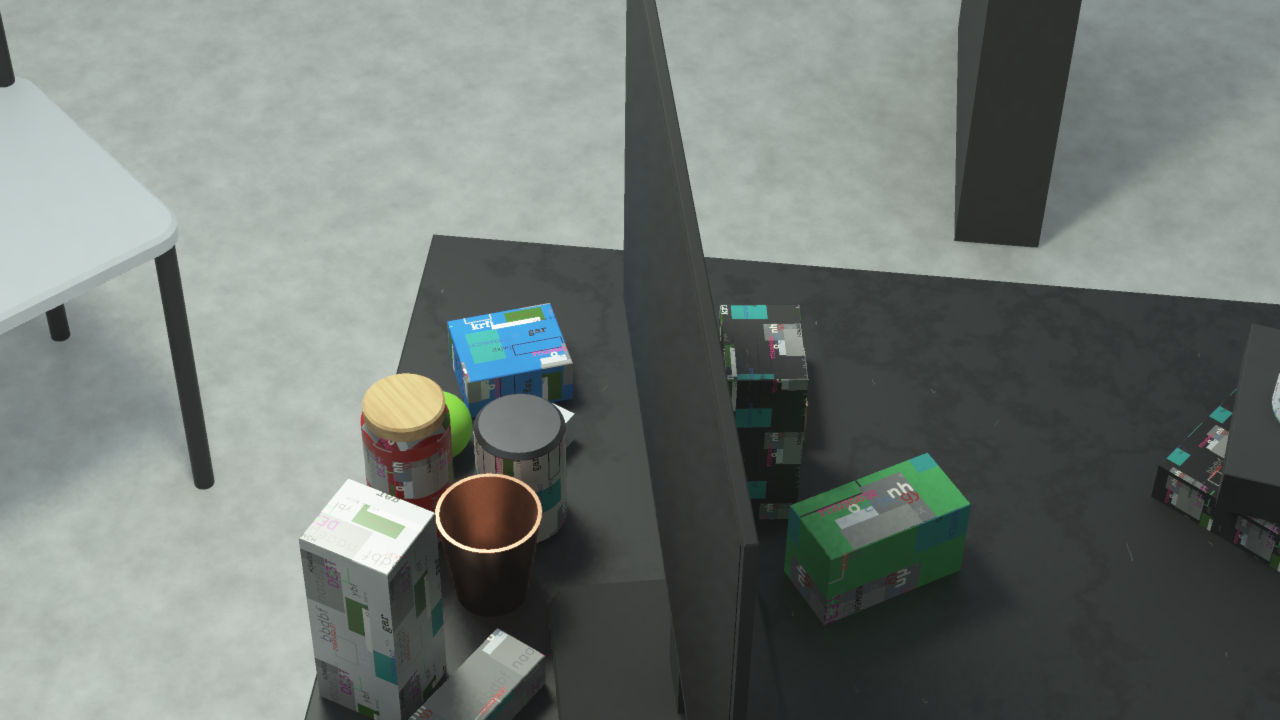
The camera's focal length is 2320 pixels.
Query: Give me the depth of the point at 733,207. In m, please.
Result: Roughly 3.59 m.
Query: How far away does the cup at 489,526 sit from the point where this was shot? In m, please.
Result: It's 1.87 m away.
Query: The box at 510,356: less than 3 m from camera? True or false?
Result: true
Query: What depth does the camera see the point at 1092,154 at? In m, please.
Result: About 3.70 m.
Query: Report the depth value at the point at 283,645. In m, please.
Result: That's 2.96 m.
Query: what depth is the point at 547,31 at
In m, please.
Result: The camera is 3.92 m from the point at 547,31.
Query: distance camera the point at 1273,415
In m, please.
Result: Roughly 1.91 m.
